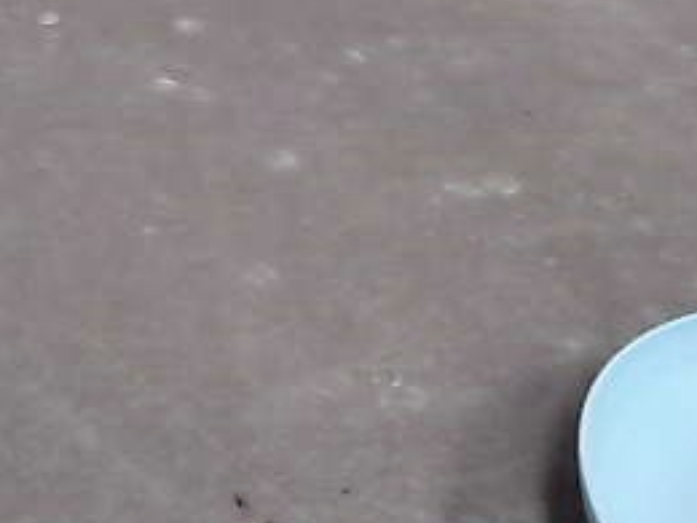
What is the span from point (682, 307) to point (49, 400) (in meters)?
0.219

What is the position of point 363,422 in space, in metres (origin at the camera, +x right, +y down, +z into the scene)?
(0.004, 0.045, 0.341)

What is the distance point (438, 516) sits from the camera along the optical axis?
312 mm

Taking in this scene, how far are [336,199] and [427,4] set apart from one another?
237 millimetres

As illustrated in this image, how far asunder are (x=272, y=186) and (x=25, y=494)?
0.190 m

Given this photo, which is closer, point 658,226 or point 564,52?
point 658,226

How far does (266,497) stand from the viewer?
1.011 feet

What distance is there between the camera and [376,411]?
1.138 feet

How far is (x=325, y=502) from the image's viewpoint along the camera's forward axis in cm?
30.9

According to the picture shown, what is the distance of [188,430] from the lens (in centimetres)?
32.6

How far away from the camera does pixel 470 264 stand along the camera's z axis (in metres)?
0.428

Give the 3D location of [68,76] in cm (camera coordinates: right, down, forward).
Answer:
(-11.9, -7.8, 51.4)

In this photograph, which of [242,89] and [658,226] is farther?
[242,89]

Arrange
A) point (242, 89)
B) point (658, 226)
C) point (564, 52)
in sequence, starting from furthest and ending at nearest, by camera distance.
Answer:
point (564, 52) → point (242, 89) → point (658, 226)

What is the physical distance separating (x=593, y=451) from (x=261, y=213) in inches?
6.74

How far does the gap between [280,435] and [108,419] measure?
1.85 inches

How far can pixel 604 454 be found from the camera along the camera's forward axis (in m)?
0.313

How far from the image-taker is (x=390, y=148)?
19.65 inches

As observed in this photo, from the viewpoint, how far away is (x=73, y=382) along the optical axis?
0.336 metres

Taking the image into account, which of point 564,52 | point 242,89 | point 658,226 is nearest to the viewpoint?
point 658,226

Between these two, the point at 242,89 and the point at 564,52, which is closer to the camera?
the point at 242,89

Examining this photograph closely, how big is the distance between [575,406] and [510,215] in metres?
0.118

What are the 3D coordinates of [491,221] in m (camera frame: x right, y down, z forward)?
(0.053, -0.015, 0.458)
